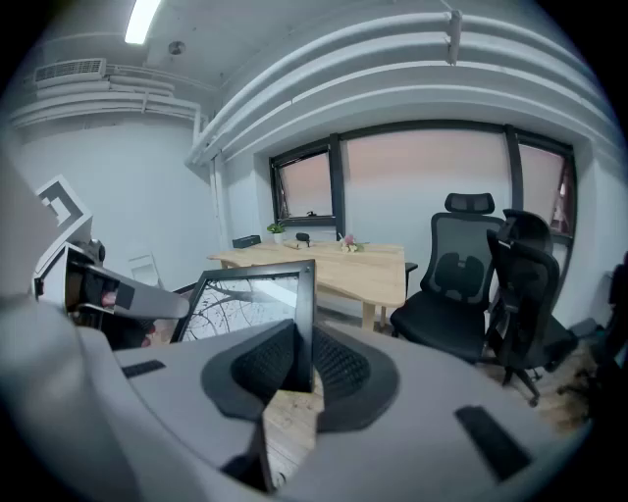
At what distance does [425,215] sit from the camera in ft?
3.575

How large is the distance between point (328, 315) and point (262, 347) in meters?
1.418

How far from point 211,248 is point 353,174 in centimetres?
230.1

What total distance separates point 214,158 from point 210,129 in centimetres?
71.4

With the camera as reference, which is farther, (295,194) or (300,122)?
(295,194)

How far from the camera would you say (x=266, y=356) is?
74 mm

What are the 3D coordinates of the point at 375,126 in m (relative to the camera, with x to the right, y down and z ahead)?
(0.609, -1.127, 1.062)

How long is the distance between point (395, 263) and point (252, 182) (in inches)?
68.58

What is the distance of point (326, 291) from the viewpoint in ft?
1.812

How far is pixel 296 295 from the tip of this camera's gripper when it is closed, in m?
0.023

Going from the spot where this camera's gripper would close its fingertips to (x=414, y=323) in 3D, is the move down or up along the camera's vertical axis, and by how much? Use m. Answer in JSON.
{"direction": "down", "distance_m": 0.333}

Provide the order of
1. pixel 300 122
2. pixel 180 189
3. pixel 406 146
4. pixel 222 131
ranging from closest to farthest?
pixel 406 146 < pixel 300 122 < pixel 222 131 < pixel 180 189

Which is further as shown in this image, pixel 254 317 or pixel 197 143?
pixel 197 143

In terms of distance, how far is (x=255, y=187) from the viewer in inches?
65.28

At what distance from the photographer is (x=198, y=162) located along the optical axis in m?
1.775

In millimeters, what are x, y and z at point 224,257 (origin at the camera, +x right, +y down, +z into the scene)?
(-629, 55, 1021)

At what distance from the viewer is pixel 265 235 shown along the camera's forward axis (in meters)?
1.855

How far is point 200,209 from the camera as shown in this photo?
1979 millimetres

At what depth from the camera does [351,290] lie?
47.2 cm

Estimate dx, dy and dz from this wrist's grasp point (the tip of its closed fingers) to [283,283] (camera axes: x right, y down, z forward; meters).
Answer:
(-0.017, -0.022, 0.028)

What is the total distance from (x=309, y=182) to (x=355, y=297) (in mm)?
1580

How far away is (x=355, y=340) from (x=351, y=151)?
1.652m

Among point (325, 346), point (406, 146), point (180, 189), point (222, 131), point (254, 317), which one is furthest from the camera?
point (180, 189)

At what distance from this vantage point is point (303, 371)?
9.6 cm

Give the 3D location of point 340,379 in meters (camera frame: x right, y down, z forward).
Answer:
(0.019, 0.078, 0.071)

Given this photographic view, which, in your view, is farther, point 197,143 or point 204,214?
point 204,214

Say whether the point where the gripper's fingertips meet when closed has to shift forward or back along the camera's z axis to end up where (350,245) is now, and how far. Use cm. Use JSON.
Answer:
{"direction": "forward", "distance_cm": 79.7}
